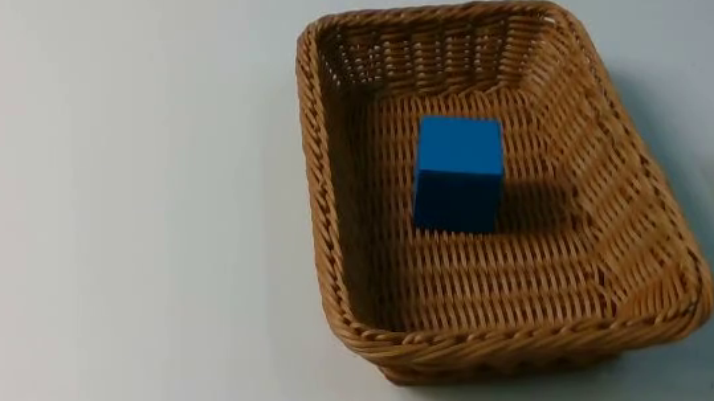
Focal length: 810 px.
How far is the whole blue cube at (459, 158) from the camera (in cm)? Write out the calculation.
Real span ≈ 7.1 cm
Opposite edges: (454, 231), (463, 118)
Span in pixels = √((463 - 454)² + (231 - 118)²) = 113 px
Distance = focal length · real span / span in pixels = 810 · 7.1 / 113 = 50.9 cm
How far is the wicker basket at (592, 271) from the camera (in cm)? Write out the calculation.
Real span ≈ 19.9 cm
Opposite edges: (312, 207), (656, 165)
Span in pixels = √((656 - 312)² + (207 - 165)²) = 347 px
Distance = focal length · real span / span in pixels = 810 · 19.9 / 347 = 46.5 cm
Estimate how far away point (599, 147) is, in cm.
50.8
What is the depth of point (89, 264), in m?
0.52
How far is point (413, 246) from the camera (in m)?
0.51
